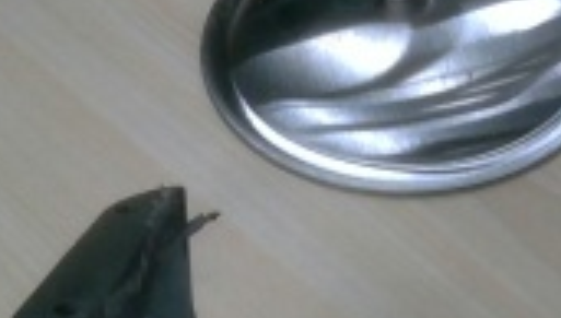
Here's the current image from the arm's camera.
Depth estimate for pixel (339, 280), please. Around 20.4 centimetres.
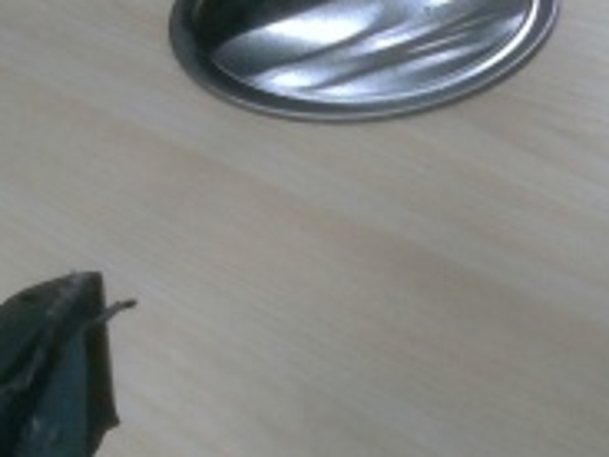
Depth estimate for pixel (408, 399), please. Around 17.0 centimetres.
